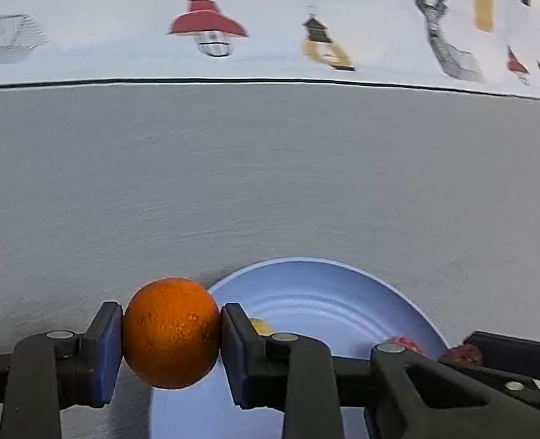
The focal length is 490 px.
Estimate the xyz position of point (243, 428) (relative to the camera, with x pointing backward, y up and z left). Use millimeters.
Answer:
(-230, -105, 10)

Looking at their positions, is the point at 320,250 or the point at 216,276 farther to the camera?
the point at 320,250

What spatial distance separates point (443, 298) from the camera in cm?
35.6

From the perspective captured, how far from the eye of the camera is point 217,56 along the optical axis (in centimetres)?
41.4

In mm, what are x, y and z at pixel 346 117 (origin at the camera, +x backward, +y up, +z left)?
(-442, 92, -72)

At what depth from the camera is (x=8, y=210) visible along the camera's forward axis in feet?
0.812

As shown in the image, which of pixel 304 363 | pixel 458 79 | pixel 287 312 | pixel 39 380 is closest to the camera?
pixel 39 380

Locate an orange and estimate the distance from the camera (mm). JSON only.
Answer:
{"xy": [171, 333], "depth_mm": 132}

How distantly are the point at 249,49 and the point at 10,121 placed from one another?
0.236m

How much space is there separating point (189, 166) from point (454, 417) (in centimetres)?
27.7

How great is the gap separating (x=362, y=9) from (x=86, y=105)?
0.375 m

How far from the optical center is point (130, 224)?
11.00 inches

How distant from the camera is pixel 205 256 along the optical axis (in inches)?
11.38

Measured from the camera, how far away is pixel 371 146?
17.01 inches

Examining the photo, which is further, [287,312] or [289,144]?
[289,144]

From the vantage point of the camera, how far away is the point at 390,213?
0.387 metres

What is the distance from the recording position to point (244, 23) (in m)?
0.448

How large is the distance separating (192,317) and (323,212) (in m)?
0.229
